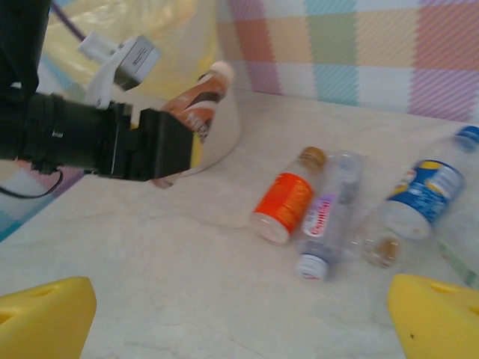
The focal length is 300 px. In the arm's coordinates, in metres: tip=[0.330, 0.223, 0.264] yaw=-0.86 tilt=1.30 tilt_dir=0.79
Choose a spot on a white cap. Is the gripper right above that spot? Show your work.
White cap: pixel (311, 267)
Spot straight below the gripper: below the picture
Offset right in the picture ≈ 0.020 m
Offset up in the picture ≈ 0.125 m
Picture right, in the arm's axes = (cos(yaw), sin(yaw)) = (cos(-0.86), sin(-0.86)) = (0.652, -0.758)
Picture up, in the arm's axes = (-sin(yaw), cos(yaw)) = (0.758, 0.652)
Move = offset right × picture right + offset up × picture up = 0.020 × (0.652, -0.758) + 0.125 × (0.758, 0.652) = (0.108, 0.066) m
Target = tip + move = (0.330, 0.223) + (0.108, 0.066) = (0.438, 0.289) m
Length of the move = √(0.108² + 0.066²) = 0.127 m
Lined up (within 0.02 m)? 0.127 ≥ 0.02, so no
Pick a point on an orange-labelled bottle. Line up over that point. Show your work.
Orange-labelled bottle: pixel (281, 209)
Spot straight below the gripper: below the picture
Offset right in the picture ≈ -0.001 m
Offset up in the picture ≈ 0.200 m
Picture right, in the arm's axes = (cos(yaw), sin(yaw)) = (cos(-0.86), sin(-0.86)) = (0.652, -0.758)
Picture up, in the arm's axes = (-sin(yaw), cos(yaw)) = (0.758, 0.652)
Move = offset right × picture right + offset up × picture up = -0.001 × (0.652, -0.758) + 0.200 × (0.758, 0.652) = (0.151, 0.131) m
Target = tip + move = (0.330, 0.223) + (0.151, 0.131) = (0.481, 0.354) m
Length of the move = √(0.151² + 0.131²) = 0.200 m
Lined up before the move (within 0.02 m)? 0.200 ≥ 0.02, so no
